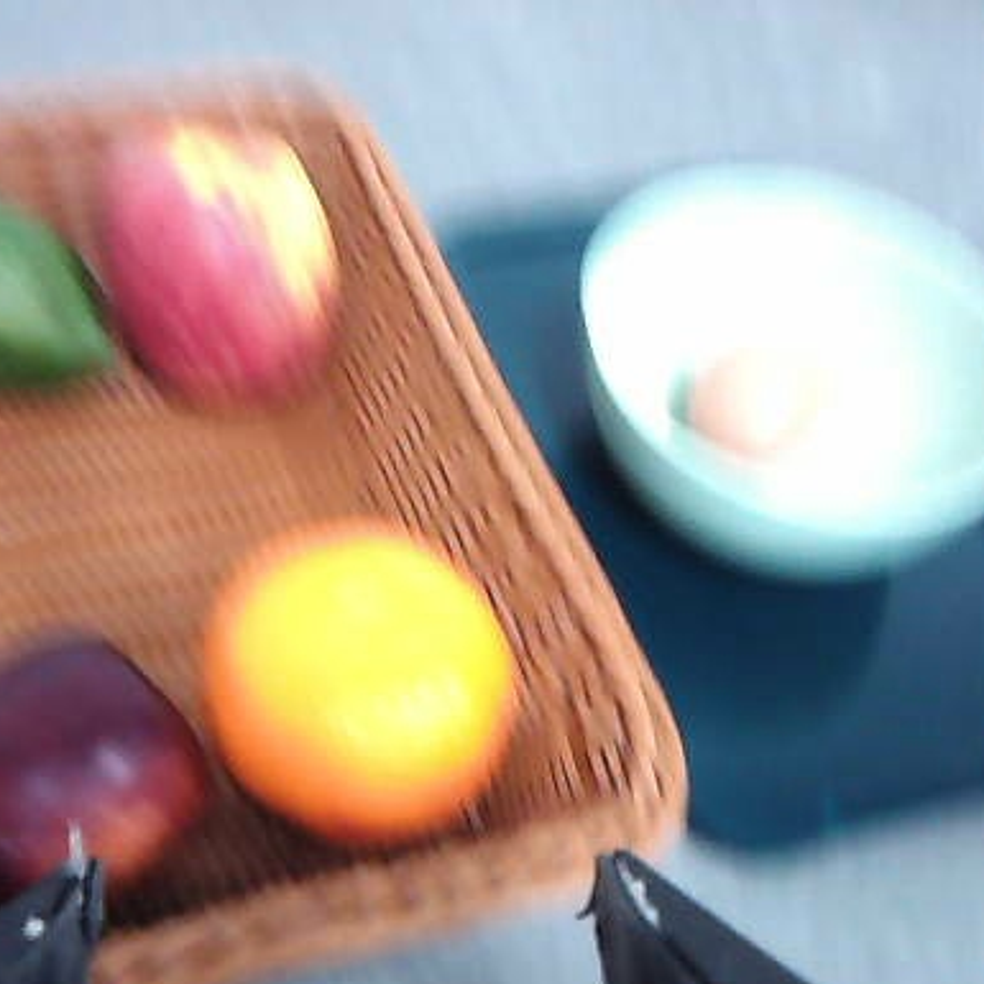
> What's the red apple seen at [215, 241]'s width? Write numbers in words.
seven centimetres
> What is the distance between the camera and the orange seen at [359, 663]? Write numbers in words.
twenty-six centimetres
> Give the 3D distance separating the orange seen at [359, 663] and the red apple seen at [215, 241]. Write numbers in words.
fifteen centimetres
